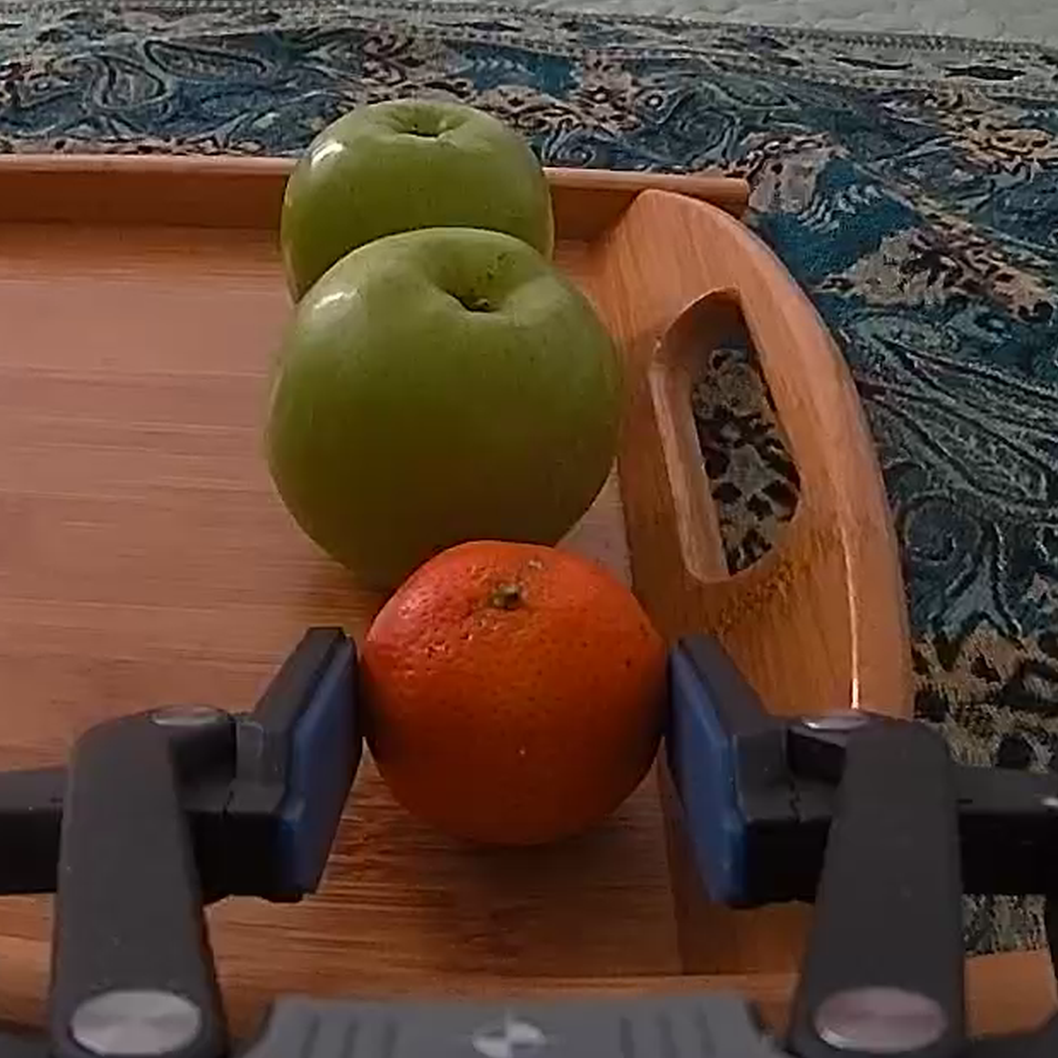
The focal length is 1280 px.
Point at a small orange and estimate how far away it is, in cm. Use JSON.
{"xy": [510, 686], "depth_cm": 12.9}
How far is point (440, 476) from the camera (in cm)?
18.8
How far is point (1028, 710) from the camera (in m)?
0.194
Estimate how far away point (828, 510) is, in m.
0.187
